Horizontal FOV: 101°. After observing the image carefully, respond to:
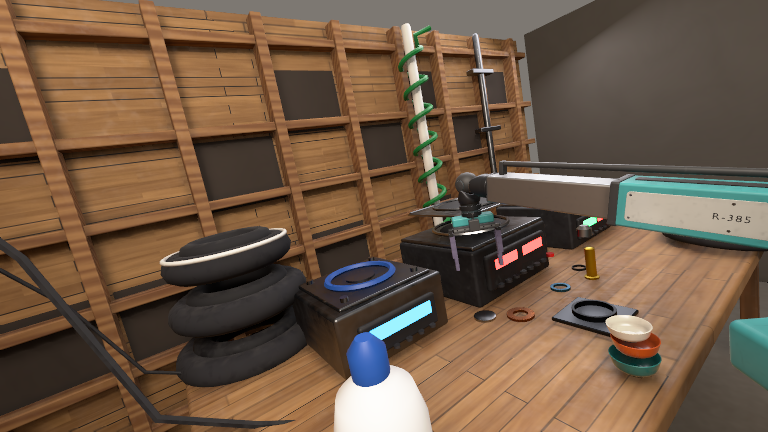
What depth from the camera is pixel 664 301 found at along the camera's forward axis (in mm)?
1030

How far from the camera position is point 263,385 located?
998 millimetres

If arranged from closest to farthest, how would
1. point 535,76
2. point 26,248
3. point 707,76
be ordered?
point 26,248 → point 707,76 → point 535,76

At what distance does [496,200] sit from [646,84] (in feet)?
8.92

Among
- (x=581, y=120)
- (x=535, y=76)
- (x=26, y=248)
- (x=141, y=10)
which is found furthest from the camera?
(x=535, y=76)

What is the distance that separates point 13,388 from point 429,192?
7.831 ft

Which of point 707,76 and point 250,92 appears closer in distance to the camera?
point 250,92

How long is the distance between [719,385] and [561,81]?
265.4cm

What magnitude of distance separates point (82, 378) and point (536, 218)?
2.19 m

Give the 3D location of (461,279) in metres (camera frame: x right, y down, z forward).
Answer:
(0.301, 0.247, 1.250)

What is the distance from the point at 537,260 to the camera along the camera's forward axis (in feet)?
4.53

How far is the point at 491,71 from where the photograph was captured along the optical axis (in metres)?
2.87

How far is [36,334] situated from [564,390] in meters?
1.96

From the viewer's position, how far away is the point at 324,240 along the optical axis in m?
2.06

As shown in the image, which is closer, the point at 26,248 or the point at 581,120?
the point at 26,248

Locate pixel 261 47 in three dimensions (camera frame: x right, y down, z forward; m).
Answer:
(-0.687, -0.945, 1.801)

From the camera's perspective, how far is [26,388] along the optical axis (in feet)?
4.52

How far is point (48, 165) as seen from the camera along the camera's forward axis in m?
1.33

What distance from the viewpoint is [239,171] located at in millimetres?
1840

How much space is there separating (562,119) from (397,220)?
6.979 feet

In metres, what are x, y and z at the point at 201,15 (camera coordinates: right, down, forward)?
(-0.978, -1.074, 1.722)

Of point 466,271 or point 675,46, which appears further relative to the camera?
point 675,46

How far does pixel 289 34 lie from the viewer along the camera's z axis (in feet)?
6.52
